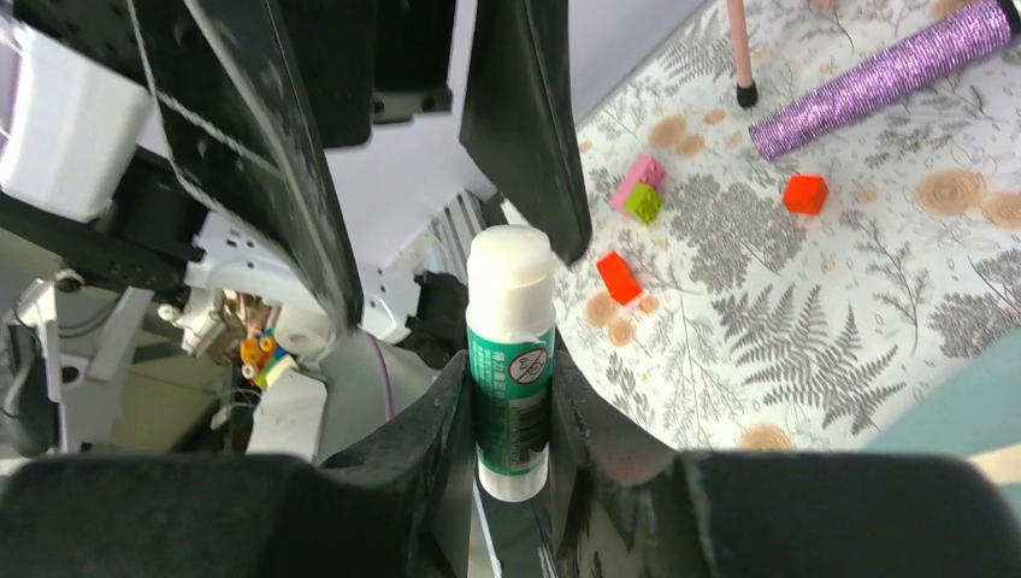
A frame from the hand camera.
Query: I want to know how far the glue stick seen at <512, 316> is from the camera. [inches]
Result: Roughly 4.1 inches from the viewpoint.
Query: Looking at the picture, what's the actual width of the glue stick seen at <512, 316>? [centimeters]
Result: It measures about 1.8 centimeters.
